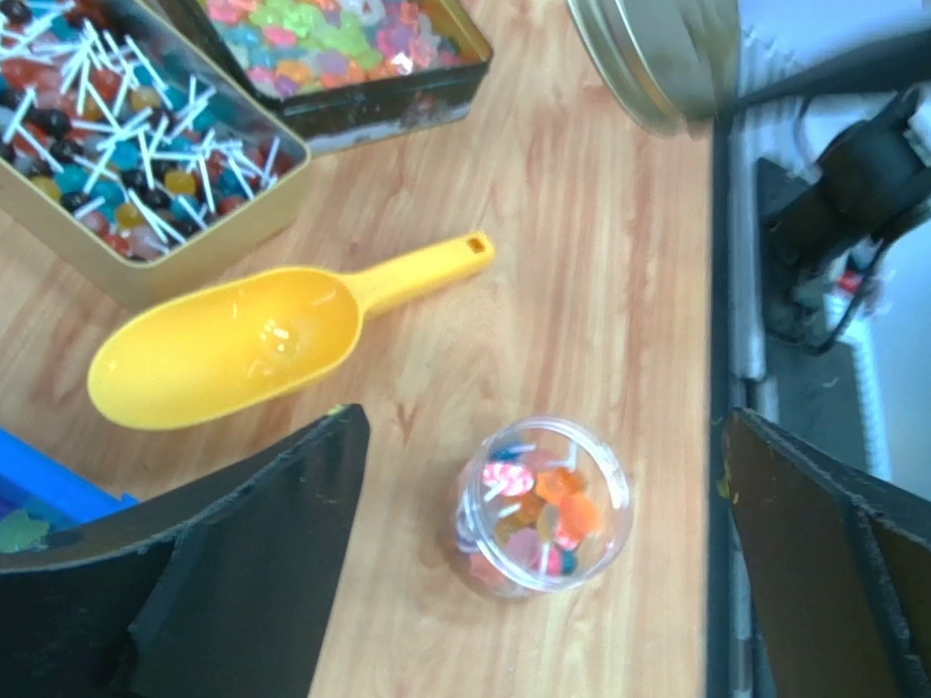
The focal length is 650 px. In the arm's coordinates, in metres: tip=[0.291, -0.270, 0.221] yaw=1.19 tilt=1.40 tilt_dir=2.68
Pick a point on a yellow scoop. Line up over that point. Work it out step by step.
Yellow scoop: pixel (237, 343)
Going straight down, the gripper lands at: (369, 571)
Gap right in the picture ≈ -0.082 m
Gap up in the picture ≈ 0.095 m
Picture right, in the arm's axes = (cos(yaw), sin(yaw)) = (cos(1.19), sin(1.19)) = (0.372, 0.928)
Picture up, in the arm's axes = (-sin(yaw), cos(yaw)) = (-0.928, 0.372)
Move = gap right * picture right + gap up * picture up = -0.082 * (0.372, 0.928) + 0.095 * (-0.928, 0.372) = (-0.119, -0.041) m
Target = tip + move = (0.291, -0.270) + (-0.119, -0.041) = (0.172, -0.311) m
Length of the move = sqrt((-0.119)^2 + (-0.041)^2) = 0.126 m
Lined up before the move (within 0.02 m)? 0.126 >= 0.02, so no
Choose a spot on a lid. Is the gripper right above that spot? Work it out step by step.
Lid: pixel (657, 27)
Going straight down, the gripper lands at: (369, 571)
Gap right in the picture ≈ 0.009 m
Gap up in the picture ≈ 0.093 m
Picture right, in the arm's axes = (cos(yaw), sin(yaw)) = (cos(1.19), sin(1.19)) = (0.372, 0.928)
Picture up, in the arm's axes = (-sin(yaw), cos(yaw)) = (-0.928, 0.372)
Move = gap right * picture right + gap up * picture up = 0.009 * (0.372, 0.928) + 0.093 * (-0.928, 0.372) = (-0.083, 0.043) m
Target = tip + move = (0.291, -0.270) + (-0.083, 0.043) = (0.208, -0.227) m
Length of the move = sqrt((-0.083)^2 + 0.043^2) = 0.093 m
Lined up (within 0.02 m)? 0.093 >= 0.02, so no
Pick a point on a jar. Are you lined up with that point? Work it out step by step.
Jar: pixel (543, 505)
Going straight down, the gripper lands at: (369, 571)
Gap right in the picture ≈ 0.076 m
Gap up in the picture ≈ 0.034 m
Picture right, in the arm's axes = (cos(yaw), sin(yaw)) = (cos(1.19), sin(1.19)) = (0.372, 0.928)
Picture up, in the arm's axes = (-sin(yaw), cos(yaw)) = (-0.928, 0.372)
Move = gap right * picture right + gap up * picture up = 0.076 * (0.372, 0.928) + 0.034 * (-0.928, 0.372) = (-0.003, 0.083) m
Target = tip + move = (0.291, -0.270) + (-0.003, 0.083) = (0.288, -0.187) m
Length of the move = sqrt((-0.003)^2 + 0.083^2) = 0.083 m
Lined up (within 0.02 m)? 0.083 >= 0.02, so no
